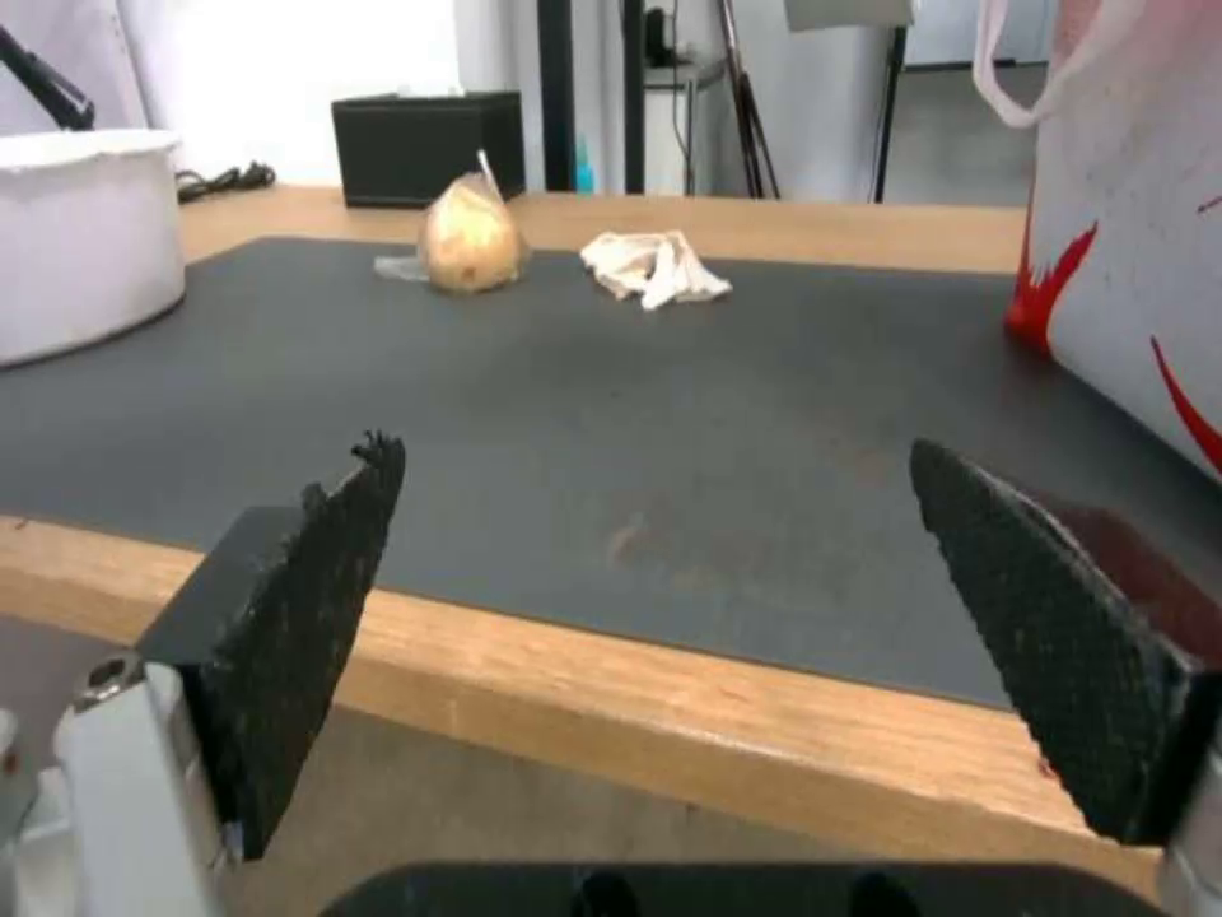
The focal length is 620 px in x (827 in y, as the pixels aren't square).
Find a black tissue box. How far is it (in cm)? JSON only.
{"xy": [401, 144], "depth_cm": 76.7}
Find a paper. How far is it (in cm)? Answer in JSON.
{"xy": [651, 265], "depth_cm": 50.5}
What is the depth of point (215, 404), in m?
0.353
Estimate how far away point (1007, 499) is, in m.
0.098
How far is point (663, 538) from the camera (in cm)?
26.0
